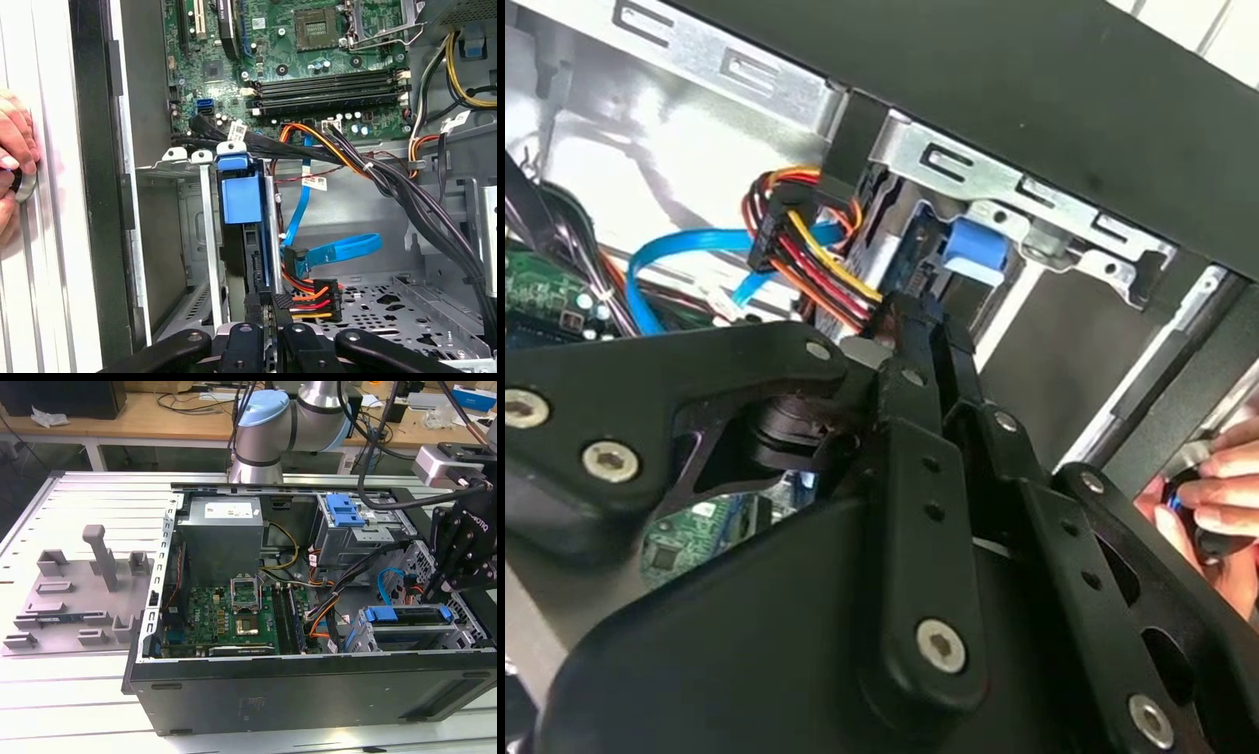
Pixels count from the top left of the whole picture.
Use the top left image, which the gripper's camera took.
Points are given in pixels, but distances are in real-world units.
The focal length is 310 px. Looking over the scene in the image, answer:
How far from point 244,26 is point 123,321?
0.945 feet

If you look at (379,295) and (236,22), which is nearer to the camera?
(236,22)

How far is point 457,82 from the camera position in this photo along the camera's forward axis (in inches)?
10.88

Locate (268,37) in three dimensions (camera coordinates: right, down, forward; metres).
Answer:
(0.023, -0.159, 0.318)

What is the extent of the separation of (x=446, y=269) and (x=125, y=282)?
0.267m

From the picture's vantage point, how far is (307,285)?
184 mm

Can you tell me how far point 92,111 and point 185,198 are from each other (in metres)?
0.179

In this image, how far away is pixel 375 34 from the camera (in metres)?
0.299

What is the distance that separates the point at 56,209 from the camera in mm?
358

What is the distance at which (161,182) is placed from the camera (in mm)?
283

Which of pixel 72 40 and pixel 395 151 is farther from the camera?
pixel 395 151

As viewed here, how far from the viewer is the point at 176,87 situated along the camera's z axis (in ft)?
1.040

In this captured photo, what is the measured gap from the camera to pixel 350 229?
13.00 inches

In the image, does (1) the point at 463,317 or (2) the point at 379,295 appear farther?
(2) the point at 379,295

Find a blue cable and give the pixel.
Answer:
(333, 251)

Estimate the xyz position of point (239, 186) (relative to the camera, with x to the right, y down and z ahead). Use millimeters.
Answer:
(-5, -2, 180)

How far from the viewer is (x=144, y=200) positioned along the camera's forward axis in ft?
0.779

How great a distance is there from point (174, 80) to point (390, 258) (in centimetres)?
29.7
